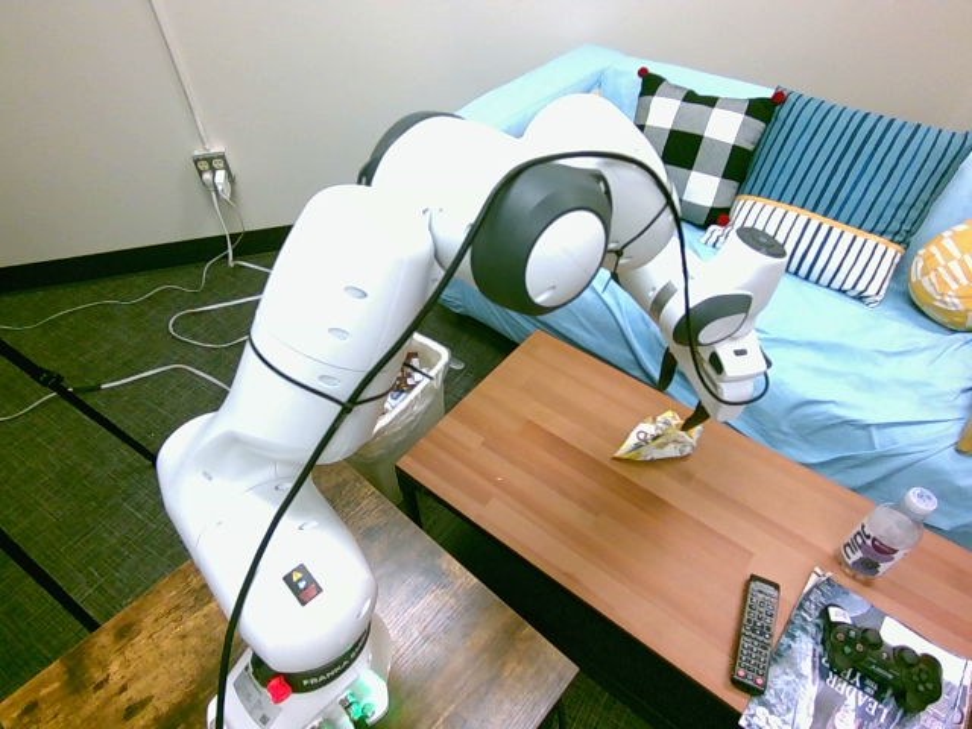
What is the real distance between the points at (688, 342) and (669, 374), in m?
0.252
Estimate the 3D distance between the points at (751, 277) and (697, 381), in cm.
21.0
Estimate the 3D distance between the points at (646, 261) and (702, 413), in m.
0.426
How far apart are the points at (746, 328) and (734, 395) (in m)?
0.093
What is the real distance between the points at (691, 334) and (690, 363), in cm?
18.8
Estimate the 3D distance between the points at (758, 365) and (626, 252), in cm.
37.5
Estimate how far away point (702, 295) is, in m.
0.712
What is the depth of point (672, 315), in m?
0.731
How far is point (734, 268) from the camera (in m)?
0.722
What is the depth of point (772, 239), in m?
0.745
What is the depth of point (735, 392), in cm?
81.7
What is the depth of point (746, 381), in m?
0.819
